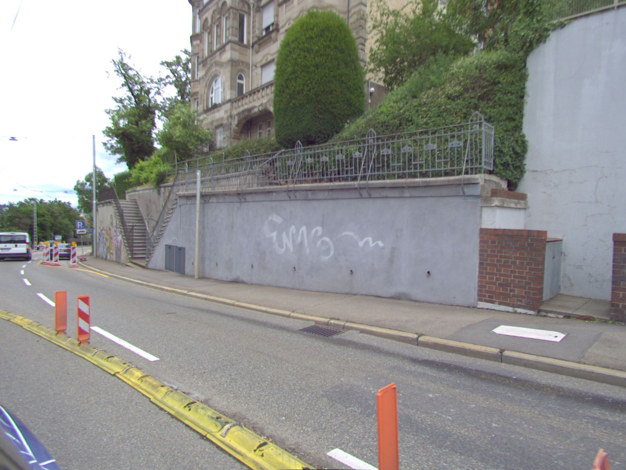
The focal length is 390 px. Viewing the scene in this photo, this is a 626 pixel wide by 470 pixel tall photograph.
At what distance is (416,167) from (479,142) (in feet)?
4.43

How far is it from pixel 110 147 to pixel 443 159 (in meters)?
42.6

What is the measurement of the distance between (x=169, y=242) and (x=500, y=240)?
45.6ft

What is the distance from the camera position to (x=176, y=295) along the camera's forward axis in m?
11.4

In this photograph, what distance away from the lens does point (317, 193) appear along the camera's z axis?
9833mm

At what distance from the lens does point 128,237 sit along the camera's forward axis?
24.1m

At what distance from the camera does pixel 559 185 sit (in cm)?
763

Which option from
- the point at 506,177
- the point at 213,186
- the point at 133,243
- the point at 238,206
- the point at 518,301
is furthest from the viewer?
the point at 133,243

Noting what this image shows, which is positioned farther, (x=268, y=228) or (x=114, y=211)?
(x=114, y=211)

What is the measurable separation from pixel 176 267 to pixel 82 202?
29.4 meters

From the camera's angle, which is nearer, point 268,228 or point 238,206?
point 268,228

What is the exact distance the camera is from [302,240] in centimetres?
1036

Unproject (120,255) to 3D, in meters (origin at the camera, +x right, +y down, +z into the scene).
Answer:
(-11.84, 1.26, 24.39)

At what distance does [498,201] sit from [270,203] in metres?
6.34

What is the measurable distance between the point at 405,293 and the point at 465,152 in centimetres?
307

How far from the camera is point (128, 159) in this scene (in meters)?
40.0

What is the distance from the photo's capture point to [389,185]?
8263 mm

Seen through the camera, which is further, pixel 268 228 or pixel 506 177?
pixel 268 228

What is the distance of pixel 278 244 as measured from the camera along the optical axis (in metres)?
11.1

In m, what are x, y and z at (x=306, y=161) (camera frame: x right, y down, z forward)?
(-0.18, -2.06, 11.35)

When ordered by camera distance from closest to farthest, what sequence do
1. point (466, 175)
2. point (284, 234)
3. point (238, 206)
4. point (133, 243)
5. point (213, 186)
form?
point (466, 175)
point (284, 234)
point (238, 206)
point (213, 186)
point (133, 243)

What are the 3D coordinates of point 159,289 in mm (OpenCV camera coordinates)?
(-4901, 1691, 12642)

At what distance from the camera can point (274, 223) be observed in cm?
1120
